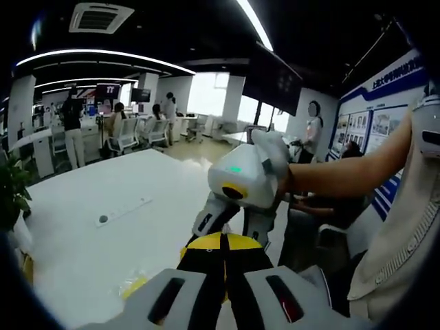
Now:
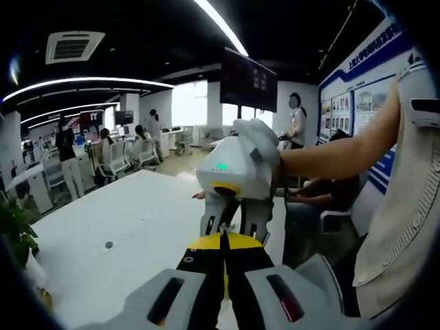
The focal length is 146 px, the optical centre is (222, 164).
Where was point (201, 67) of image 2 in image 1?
[226, 58]
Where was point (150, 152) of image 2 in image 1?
[161, 134]
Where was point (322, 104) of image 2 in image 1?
[339, 117]
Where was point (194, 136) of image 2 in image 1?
[207, 125]
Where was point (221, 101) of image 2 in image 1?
[243, 93]
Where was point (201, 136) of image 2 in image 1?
[213, 127]
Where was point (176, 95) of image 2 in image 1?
[196, 82]
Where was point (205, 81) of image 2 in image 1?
[228, 73]
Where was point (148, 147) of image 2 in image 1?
[160, 128]
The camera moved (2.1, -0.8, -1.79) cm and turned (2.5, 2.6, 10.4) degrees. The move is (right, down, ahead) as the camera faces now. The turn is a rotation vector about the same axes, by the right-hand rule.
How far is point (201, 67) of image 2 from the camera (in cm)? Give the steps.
Same point in image 1: (226, 58)
Lens distortion: too large to triangulate
Estimated depth ≈ 369.1 cm
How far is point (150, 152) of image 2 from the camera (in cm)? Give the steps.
Same point in image 1: (161, 134)
Lens distortion: too large to triangulate
Estimated depth ≈ 295.6 cm
